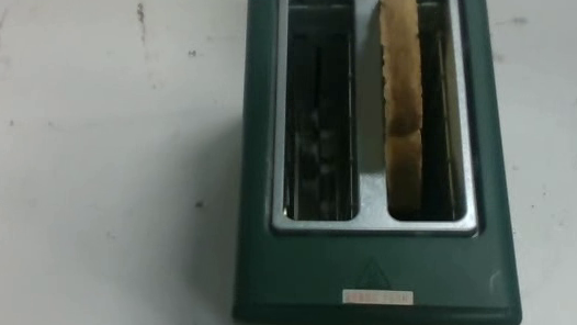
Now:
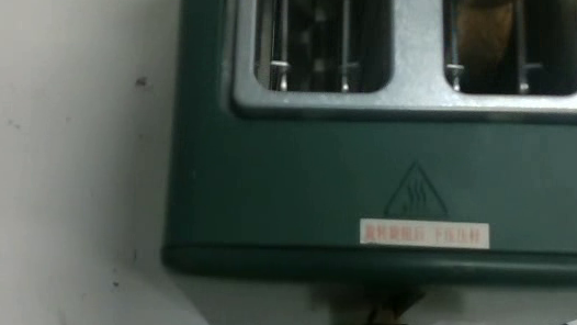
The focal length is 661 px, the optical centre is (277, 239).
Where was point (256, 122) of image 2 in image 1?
[284, 237]
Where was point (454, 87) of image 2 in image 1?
[394, 217]
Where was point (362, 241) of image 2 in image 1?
[344, 301]
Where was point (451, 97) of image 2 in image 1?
[392, 222]
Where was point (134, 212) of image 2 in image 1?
[194, 295]
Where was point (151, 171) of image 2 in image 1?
[207, 266]
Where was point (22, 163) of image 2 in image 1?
[116, 262]
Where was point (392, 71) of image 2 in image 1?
[359, 209]
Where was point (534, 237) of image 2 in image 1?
[439, 299]
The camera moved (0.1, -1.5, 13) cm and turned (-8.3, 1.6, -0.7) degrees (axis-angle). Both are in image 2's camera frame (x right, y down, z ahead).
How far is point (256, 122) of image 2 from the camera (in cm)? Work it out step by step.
Match in image 1: (284, 237)
Lens distortion: small
With the camera's turn undone = (284, 237) rotated by (8.3, -1.6, 0.7) degrees = (266, 140)
Shift in y = 140 - 122 = 18 px
Pixels from centre = 140 - 239 = -99 px
Depth = (focal length * move down - pixels from centre * move ahead) / shift = (661 * (-1.5) - (-99) * 13) / 18 = (-991.5 - (-1287)) / 18 = 295.5 / 18 = 16.4 cm
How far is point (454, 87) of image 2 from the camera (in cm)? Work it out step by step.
Match in image 1: (394, 217)
Lens distortion: small
With the camera's turn undone = (394, 217) rotated by (8.3, -1.6, 0.7) degrees = (378, 122)
Shift in x = 378 - 454 = -76 px
Pixels from centre = 378 - 277 = 101 px
Depth = (focal length * move right - pixels from centre * move ahead) / shift = (661 * 0.1 - 101 * 13) / (-76) = (66.1 - 1313) / (-76) = -1246.9 / (-76) = 16.4 cm
